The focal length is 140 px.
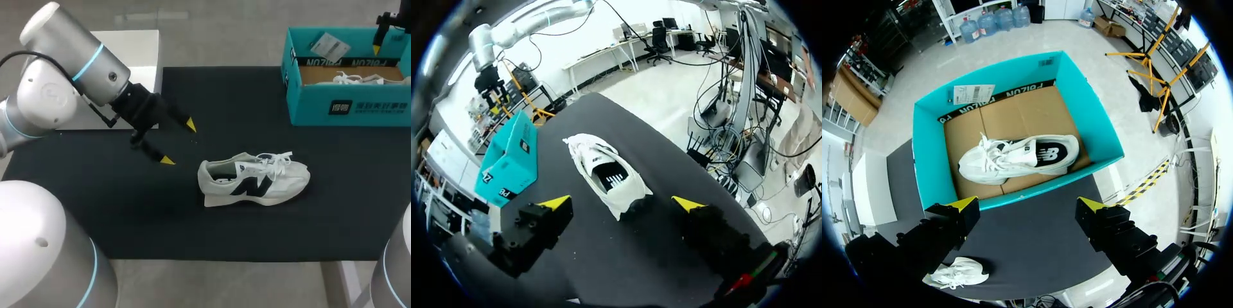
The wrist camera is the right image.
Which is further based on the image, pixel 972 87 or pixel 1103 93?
pixel 1103 93

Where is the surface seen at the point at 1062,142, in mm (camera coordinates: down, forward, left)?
(-20, 300, -78)

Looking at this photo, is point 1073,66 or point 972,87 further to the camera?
point 972,87

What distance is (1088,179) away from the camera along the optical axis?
1.137 feet

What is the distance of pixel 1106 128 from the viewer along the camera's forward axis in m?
0.235

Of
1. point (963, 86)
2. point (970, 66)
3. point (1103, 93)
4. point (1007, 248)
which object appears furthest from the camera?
point (970, 66)

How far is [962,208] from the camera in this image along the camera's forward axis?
82mm

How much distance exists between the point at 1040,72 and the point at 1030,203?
1.153 feet

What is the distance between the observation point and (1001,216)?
1.097ft

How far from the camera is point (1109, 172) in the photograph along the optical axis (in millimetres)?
1104

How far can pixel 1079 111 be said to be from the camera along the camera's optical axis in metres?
0.322

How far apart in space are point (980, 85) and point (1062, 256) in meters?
0.525

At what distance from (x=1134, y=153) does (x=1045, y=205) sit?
134.6 cm

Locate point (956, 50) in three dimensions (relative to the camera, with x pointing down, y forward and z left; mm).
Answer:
(-1649, 1524, 1174)

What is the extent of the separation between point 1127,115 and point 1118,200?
0.926 metres

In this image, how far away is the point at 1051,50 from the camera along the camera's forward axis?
141.6cm

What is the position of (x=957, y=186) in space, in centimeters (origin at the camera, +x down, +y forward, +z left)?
(10.1, 34.5, 20.6)

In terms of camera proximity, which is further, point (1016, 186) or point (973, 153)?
point (1016, 186)

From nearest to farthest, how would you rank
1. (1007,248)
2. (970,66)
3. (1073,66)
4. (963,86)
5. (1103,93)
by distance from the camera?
(1073,66), (963,86), (1007,248), (1103,93), (970,66)

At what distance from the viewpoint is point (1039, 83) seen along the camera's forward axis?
0.375 m

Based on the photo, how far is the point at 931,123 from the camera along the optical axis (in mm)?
312

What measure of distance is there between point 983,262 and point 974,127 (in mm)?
427

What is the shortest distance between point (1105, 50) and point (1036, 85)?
6.903 ft
